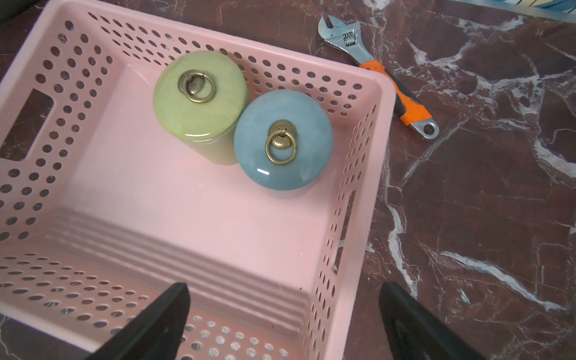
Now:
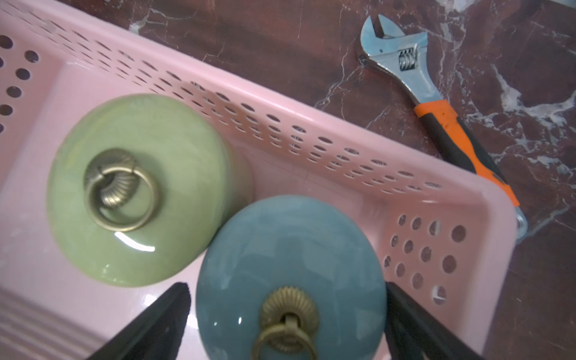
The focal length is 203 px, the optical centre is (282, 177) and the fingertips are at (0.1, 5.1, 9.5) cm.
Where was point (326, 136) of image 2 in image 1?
[296, 66]
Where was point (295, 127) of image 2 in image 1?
[278, 65]
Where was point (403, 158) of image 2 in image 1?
[338, 70]
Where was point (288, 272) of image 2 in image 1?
[281, 115]
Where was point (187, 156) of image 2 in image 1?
[226, 73]
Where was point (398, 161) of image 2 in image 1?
[336, 72]
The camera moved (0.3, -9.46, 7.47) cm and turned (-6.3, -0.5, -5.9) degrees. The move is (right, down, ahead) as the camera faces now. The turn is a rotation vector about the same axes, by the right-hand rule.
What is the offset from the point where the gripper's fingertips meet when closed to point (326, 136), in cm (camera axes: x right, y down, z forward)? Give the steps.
Match in image 1: (296, 66)
Lens distortion: small, but non-square pixels can throw off triangulation
Depth ≈ 10.1 cm
Right of the camera = (x - centre x) × depth / focal length = (326 - 282) × 10.1 / 203 = 2.2 cm
Down from the camera = (y - centre y) × depth / focal length = (136 - 177) × 10.1 / 203 = -2.0 cm
Offset = (right, down, depth) - fingertips = (2.2, -2.0, 10.1) - (0.1, 5.1, 9.5) = (2.1, -7.1, 0.6) cm
Between the fingers? no
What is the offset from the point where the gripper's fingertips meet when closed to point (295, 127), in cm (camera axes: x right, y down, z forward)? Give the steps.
Match in image 1: (278, 65)
Lens distortion: small, but non-square pixels can throw off triangulation
Depth ≈ 11.0 cm
Right of the camera ≈ 0.7 cm
Down from the camera ≈ -2.5 cm
Offset = (right, down, depth) - fingertips = (0.7, -2.5, 11.0) - (0.1, 5.1, 9.5) = (0.6, -7.6, 1.5) cm
Between the fingers? no
